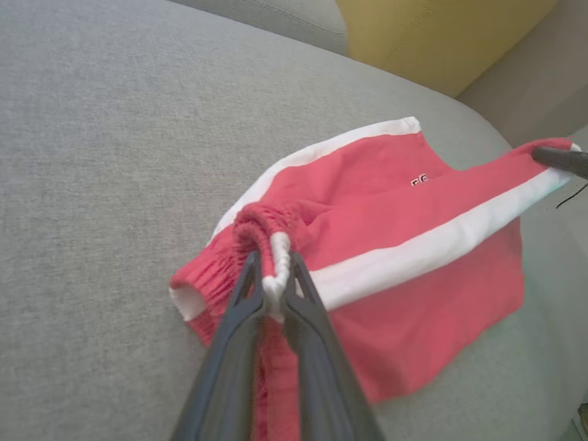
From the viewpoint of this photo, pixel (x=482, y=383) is 22.6 centimetres away.
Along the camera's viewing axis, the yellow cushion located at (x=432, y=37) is 53.1 centimetres out.
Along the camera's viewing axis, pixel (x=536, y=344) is 28.5 centimetres out.
